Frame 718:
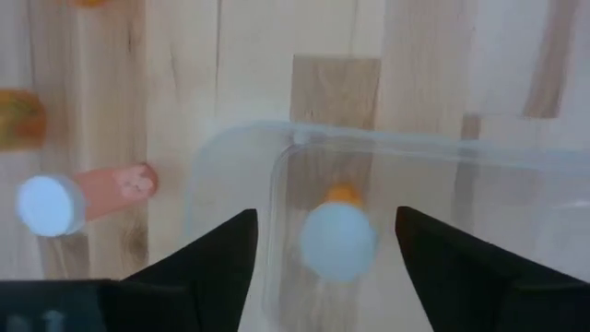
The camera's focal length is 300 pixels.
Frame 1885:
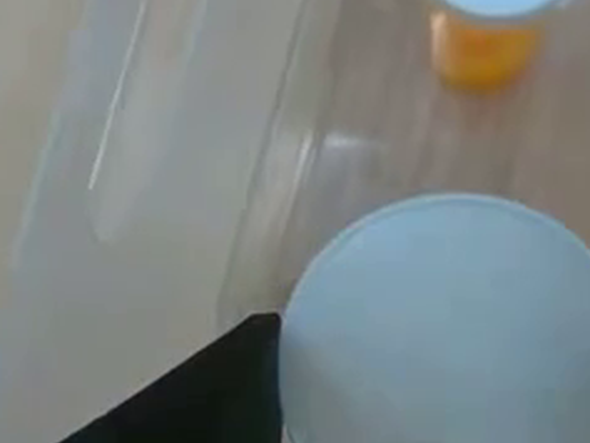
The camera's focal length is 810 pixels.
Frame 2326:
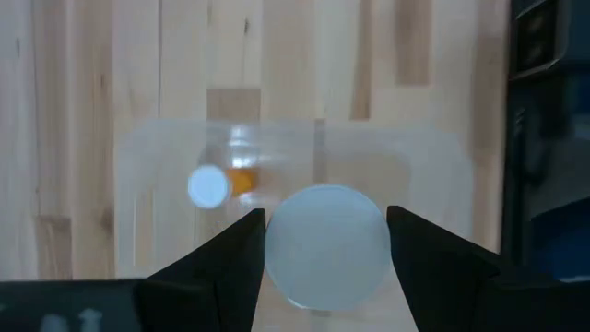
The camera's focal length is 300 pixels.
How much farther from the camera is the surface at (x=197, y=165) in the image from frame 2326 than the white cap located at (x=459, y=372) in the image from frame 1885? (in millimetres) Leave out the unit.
156
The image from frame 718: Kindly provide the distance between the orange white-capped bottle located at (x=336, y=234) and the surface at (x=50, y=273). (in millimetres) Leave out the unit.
219
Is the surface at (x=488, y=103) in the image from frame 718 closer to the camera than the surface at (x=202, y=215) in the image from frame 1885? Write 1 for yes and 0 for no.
1
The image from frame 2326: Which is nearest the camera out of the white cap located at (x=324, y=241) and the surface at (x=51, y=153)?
white cap located at (x=324, y=241)
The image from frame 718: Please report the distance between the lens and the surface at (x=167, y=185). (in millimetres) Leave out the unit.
181
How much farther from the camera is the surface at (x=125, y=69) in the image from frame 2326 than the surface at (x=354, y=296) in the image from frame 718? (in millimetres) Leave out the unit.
83
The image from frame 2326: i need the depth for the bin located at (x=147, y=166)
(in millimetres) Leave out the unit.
256
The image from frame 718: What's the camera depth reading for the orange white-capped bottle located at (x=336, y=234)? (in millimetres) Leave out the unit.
98
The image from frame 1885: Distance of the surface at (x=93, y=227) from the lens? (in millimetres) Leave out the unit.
186
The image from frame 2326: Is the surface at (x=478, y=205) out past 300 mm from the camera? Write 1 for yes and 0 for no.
0
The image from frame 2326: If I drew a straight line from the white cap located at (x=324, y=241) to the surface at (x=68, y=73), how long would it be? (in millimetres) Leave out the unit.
293
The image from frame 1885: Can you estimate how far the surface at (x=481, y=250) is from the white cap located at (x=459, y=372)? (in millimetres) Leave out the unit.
15
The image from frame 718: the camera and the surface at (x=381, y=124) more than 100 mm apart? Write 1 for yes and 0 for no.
1
